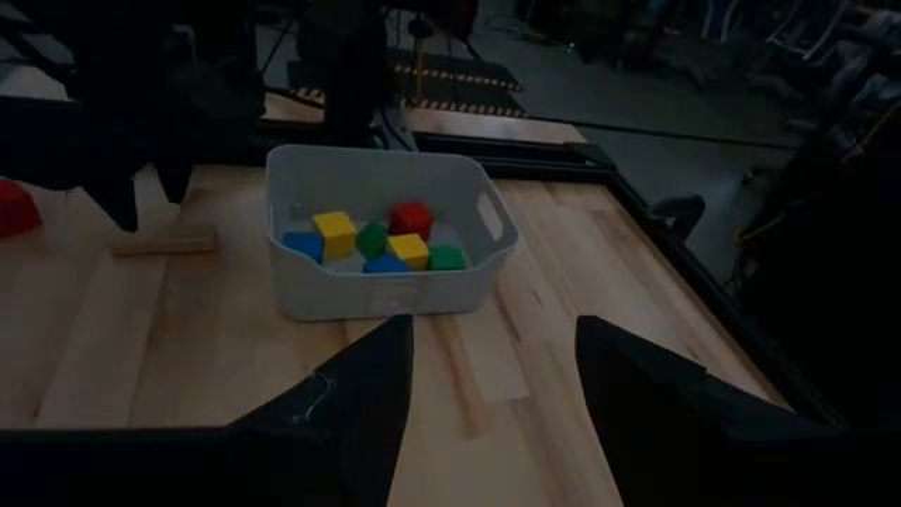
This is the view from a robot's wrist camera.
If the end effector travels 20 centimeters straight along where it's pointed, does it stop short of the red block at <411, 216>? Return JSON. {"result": true}
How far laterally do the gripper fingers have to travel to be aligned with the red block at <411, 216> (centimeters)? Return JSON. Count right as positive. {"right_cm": -5.2}
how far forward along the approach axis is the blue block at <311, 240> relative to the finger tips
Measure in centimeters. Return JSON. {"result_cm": 26.9}
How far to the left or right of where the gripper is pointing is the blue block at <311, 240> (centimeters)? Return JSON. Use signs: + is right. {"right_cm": -13.1}
